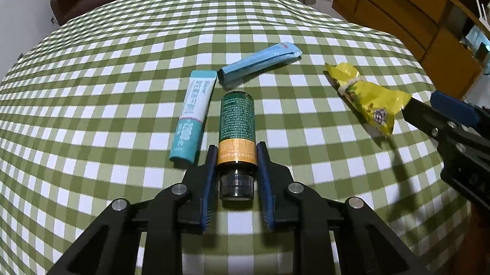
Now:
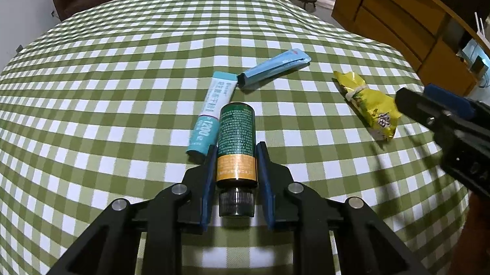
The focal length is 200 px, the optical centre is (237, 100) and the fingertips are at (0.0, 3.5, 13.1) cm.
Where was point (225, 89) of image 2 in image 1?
[203, 88]
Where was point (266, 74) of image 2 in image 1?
[249, 69]
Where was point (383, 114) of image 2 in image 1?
[379, 110]
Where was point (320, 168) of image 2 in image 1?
[310, 169]
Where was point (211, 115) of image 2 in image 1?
[190, 117]
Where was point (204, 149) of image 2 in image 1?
[187, 154]
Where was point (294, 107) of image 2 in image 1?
[281, 104]
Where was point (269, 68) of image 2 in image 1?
[252, 63]
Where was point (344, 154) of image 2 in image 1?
[337, 154]
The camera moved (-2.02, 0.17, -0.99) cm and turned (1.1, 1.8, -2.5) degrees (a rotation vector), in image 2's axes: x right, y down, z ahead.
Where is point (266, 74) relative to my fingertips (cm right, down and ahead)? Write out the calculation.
Match in image 1: (249, 69)
Lens distortion: small
Corrected for the turn = (249, 69) rotated by (-1.1, -1.8, 2.5) degrees = (244, 73)
Shift in x = 244 - 266 = -22 px
Pixels from centre = 244 - 237 = 7 px
Depth = (focal length × move right - pixels from centre × move ahead) / shift = (200 × (-2.02) - 7 × (-0.99)) / (-22) = (-404 - (-6.93)) / (-22) = -397.07 / (-22) = 18.0 cm
Right of the camera = (x - centre x) × depth / focal length = (266 - 237) × 18.0 / 200 = 2.6 cm
Down from the camera = (y - centre y) × depth / focal length = (74 - 100) × 18.0 / 200 = -2.3 cm
From the fingertips = (right, down, depth) - fingertips = (2.6, -2.3, 18.0) - (0.0, 3.5, 13.1) = (2.6, -5.8, 4.9) cm
Between the fingers? no
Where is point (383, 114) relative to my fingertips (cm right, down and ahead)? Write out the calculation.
Match in image 1: (379, 110)
Lens distortion: too large to triangulate
Depth ≈ 14.1 cm
Right of the camera ≈ 12.8 cm
Down from the camera ≈ 1.2 cm
From the fingertips = (right, down, depth) - fingertips = (12.8, 1.2, 14.1) - (0.0, 3.5, 13.1) = (12.8, -2.3, 1.0) cm
Between the fingers? no
